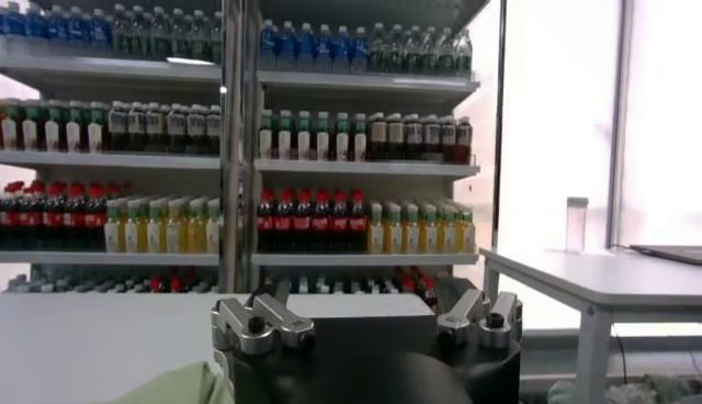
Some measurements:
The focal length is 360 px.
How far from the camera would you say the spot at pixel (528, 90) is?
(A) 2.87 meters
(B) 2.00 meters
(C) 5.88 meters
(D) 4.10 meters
(B) 2.00 meters
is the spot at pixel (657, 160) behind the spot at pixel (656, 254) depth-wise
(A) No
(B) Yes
(B) Yes
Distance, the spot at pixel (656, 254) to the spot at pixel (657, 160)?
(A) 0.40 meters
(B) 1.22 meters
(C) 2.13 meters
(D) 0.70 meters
(B) 1.22 meters
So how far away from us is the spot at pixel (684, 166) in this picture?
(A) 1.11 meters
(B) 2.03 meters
(B) 2.03 meters
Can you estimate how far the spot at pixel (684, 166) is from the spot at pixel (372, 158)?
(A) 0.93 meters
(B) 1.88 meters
(B) 1.88 meters
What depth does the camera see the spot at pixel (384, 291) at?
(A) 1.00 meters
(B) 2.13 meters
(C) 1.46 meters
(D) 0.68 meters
(C) 1.46 meters
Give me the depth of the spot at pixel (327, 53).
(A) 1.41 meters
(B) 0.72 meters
(A) 1.41 meters
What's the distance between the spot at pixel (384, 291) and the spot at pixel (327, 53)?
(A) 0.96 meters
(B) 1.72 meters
(A) 0.96 meters
